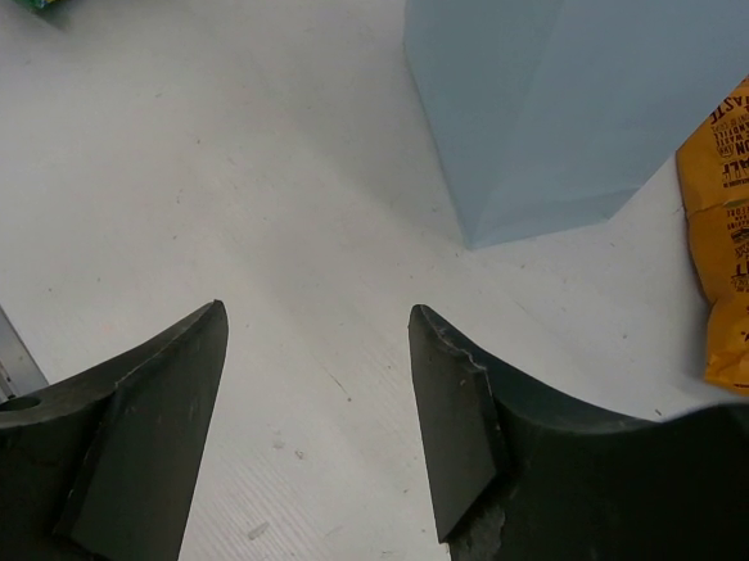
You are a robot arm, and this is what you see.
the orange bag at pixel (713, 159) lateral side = Right.
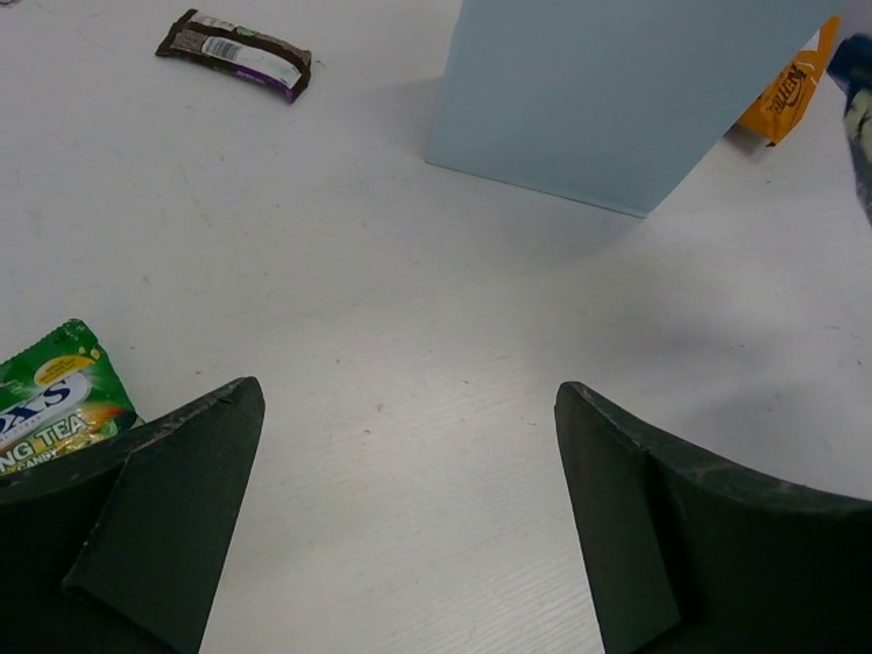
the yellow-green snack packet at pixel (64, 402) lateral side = Left.
